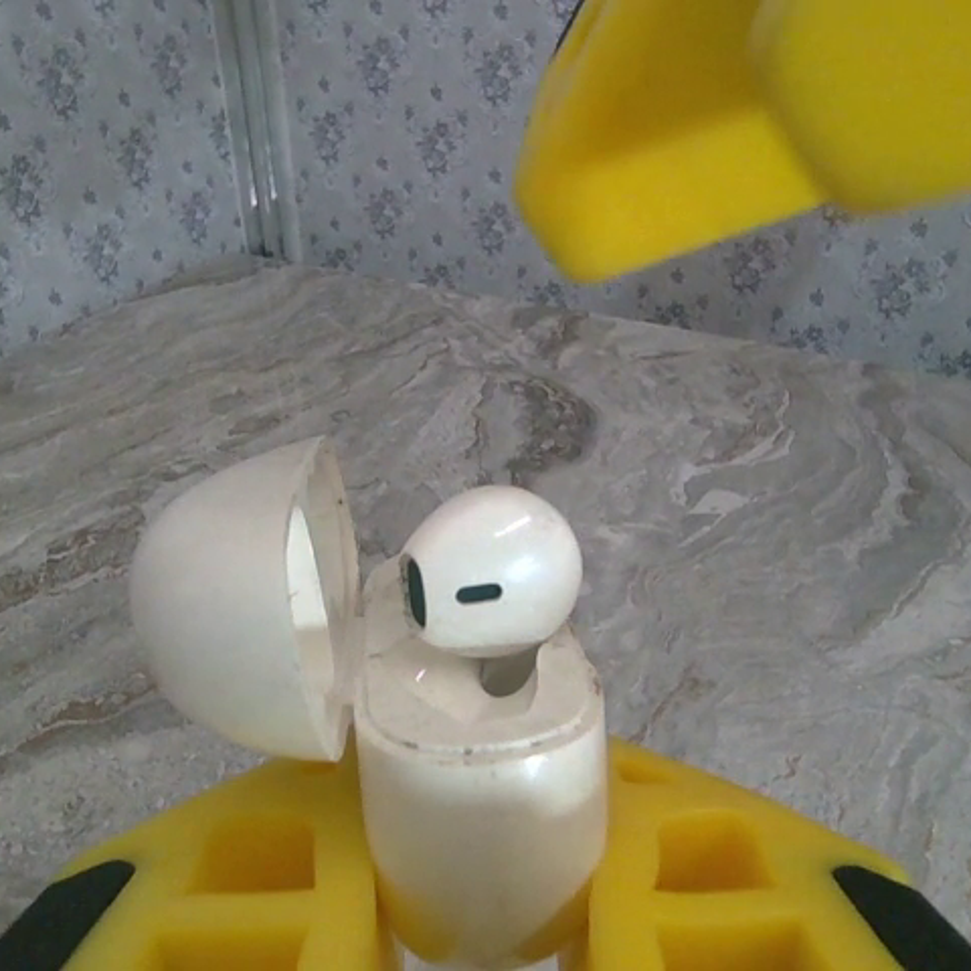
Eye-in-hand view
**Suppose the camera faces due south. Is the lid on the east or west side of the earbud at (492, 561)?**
East

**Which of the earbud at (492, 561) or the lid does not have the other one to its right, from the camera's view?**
The earbud

